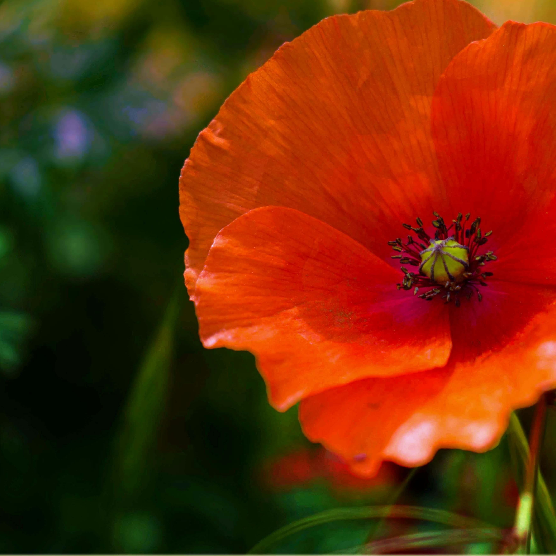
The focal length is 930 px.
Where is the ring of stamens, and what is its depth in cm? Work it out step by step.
Pixel: (449, 256)
Edge pixels: (392, 257), (494, 256)
Size in the image = √((494 - 392)² + (257 - 256)²) = 102 px
True size ≈ 1.7 cm
Depth = focal length × true size / size in the image = 930 × 1.7 / 102 = 15.5 cm
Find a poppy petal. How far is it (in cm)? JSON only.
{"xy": [524, 346], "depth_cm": 12.7}
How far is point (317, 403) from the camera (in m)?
0.123
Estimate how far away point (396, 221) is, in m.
0.157
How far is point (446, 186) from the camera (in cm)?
15.4
